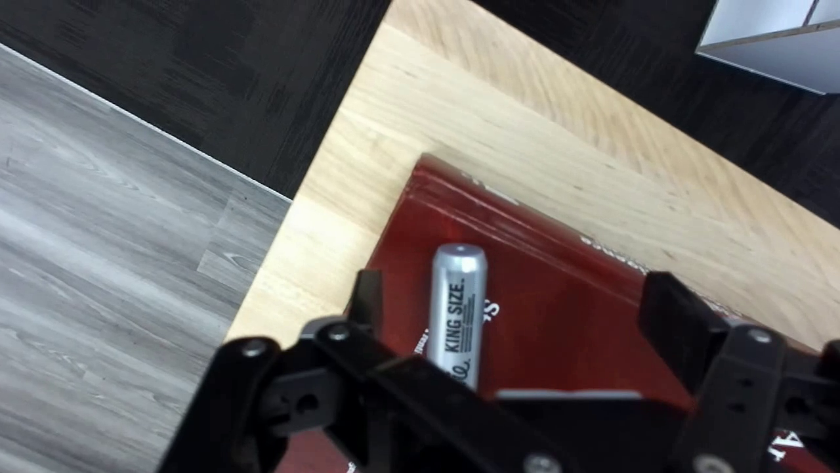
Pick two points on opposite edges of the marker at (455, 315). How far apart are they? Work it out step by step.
True size ≈ 2.1 cm
Endpoints: (429, 314), (483, 317)
Size in the image = √((483 - 429)² + (317 - 314)²) = 54 px
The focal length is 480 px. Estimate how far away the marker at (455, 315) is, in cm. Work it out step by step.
Depth = focal length × true size / size in the image = 480 × 2.1 / 54 = 18.7 cm
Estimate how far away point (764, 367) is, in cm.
9.8
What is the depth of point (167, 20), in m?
1.024
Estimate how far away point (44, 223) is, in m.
1.159
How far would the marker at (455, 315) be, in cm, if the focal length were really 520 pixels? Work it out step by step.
Depth = focal length × true size / size in the image = 520 × 2.1 / 54 = 20.2 cm
